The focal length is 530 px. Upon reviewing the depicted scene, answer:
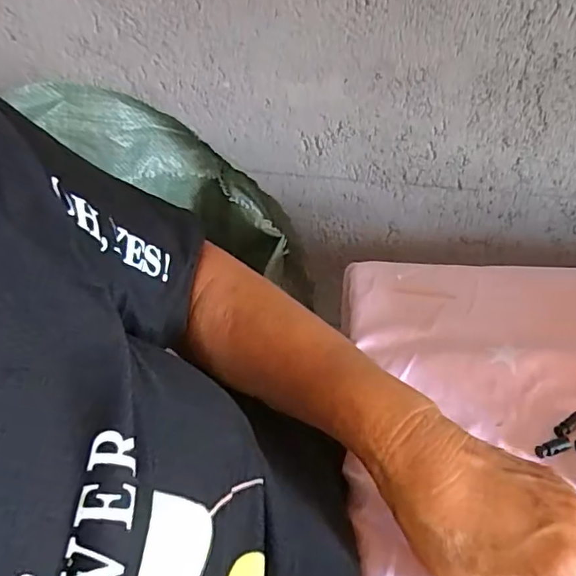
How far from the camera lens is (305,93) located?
0.674 meters

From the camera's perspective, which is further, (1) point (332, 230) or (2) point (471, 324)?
(1) point (332, 230)

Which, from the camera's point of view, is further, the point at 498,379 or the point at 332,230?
the point at 332,230

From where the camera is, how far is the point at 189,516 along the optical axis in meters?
0.222

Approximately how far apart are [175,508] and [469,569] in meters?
0.132

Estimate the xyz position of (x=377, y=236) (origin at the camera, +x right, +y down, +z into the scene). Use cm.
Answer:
(14.1, -8.1, 80.0)

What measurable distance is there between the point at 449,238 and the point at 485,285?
0.323m

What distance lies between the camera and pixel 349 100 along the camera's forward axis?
0.672 m

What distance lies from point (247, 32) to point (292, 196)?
234 mm

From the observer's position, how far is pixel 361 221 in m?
0.788

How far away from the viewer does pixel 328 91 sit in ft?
2.190

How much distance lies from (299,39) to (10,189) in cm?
50.1

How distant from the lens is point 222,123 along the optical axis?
2.359ft

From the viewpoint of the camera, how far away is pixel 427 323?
1.470 feet

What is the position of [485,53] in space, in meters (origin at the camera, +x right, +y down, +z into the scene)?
(0.245, -0.291, 0.609)

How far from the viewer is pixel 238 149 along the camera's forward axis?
29.14 inches

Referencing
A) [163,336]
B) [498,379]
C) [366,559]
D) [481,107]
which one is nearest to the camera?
[366,559]

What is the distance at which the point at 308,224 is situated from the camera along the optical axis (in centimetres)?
80.5

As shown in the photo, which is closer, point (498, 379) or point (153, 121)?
point (498, 379)

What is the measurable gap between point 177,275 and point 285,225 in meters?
0.294

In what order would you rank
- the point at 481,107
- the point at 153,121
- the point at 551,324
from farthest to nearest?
the point at 481,107, the point at 153,121, the point at 551,324

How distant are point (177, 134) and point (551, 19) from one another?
458 millimetres

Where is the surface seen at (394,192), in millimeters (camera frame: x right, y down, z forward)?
(157, -141, 748)
